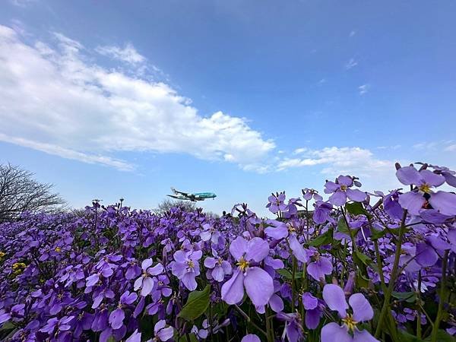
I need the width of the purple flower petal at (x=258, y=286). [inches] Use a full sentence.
Width-wise, the purple flower petal at (x=258, y=286) comes in at 0.6 inches.
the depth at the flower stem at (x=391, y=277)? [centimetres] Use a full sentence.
The camera sees the flower stem at (x=391, y=277) at a depth of 20.4 centimetres.
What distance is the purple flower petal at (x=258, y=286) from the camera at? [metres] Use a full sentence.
The z-distance from the camera to the purple flower petal at (x=258, y=286) is 0.195 metres.
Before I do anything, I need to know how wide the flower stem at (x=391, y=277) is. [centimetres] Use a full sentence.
The flower stem at (x=391, y=277) is approximately 0.3 centimetres in width.
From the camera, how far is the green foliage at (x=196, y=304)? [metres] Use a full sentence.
The estimated depth of the green foliage at (x=196, y=304) from the camera is 0.219 metres.
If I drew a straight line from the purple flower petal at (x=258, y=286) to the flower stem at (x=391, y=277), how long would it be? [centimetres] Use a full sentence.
Going straight from the purple flower petal at (x=258, y=286) to the flower stem at (x=391, y=277) covers 7.3 centimetres.
